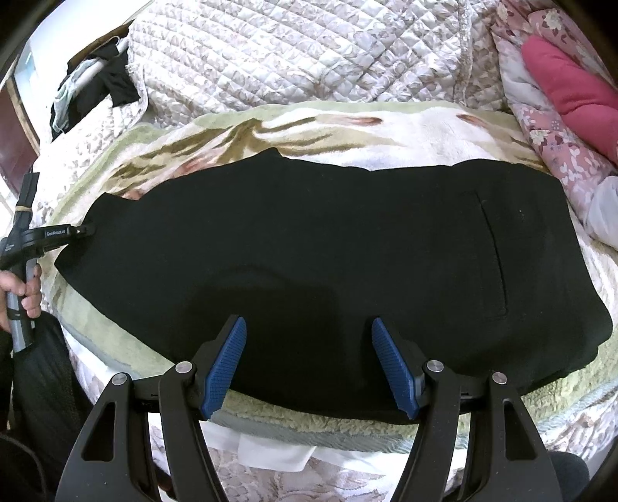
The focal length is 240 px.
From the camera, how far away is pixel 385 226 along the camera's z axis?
155 mm

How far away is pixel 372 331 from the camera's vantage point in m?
0.111

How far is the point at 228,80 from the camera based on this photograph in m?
0.387

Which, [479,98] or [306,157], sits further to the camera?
[479,98]

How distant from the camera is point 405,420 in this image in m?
0.092

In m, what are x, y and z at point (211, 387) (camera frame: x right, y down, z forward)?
(-0.032, 0.043, 0.065)

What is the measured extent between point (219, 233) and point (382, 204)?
126mm

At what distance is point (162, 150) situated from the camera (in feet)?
1.151

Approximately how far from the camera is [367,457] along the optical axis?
0.097 meters

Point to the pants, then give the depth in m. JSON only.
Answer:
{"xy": [328, 247], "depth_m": 0.154}

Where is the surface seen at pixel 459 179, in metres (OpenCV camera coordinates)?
(0.121, -0.063, 0.154)

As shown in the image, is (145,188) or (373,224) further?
(145,188)

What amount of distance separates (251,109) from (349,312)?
17.55 inches

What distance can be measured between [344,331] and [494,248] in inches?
4.25

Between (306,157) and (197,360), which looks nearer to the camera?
(197,360)

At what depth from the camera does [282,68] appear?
35.7cm

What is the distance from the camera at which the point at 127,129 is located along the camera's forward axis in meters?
0.411

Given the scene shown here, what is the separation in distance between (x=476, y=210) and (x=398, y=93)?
355mm
